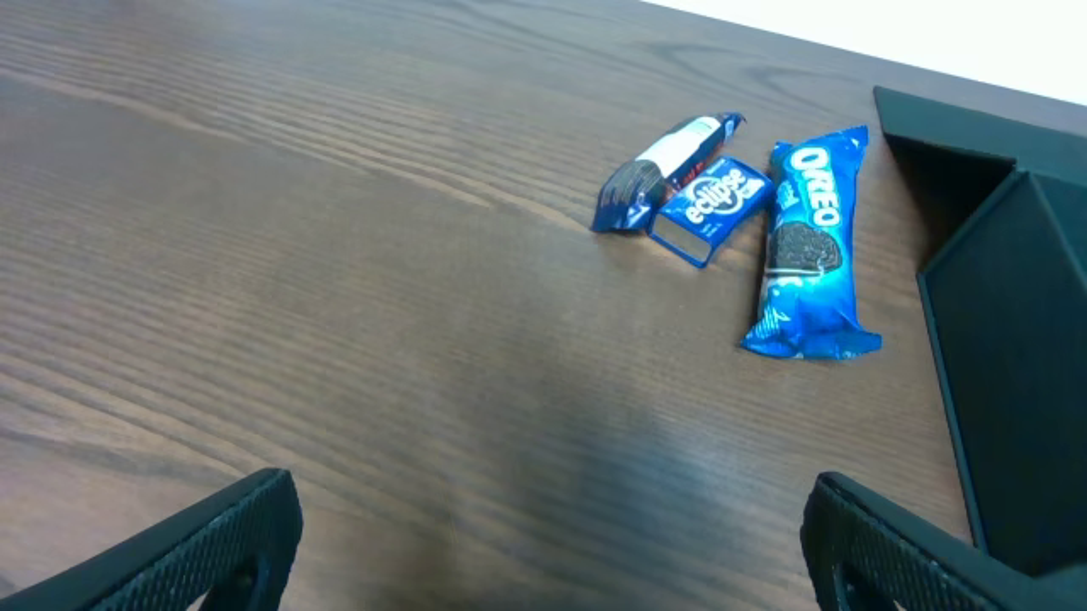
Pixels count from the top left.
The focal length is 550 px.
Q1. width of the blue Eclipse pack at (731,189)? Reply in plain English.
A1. Maybe 3.5 cm.

